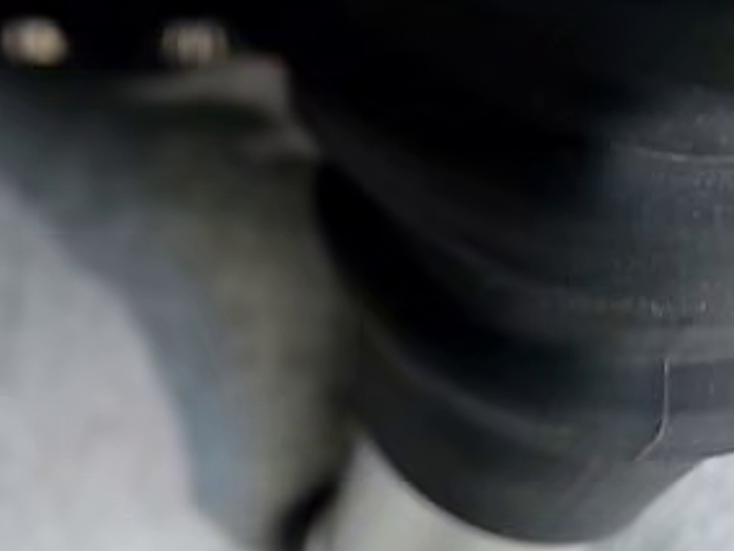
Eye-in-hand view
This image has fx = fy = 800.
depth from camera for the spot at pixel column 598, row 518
7.0 cm.
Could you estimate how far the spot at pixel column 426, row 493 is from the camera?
7.0 cm.
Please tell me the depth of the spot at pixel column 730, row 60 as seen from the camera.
6.2 cm.
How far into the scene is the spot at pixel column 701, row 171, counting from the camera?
6.5 cm.
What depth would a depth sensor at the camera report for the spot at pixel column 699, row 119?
6.4 cm.
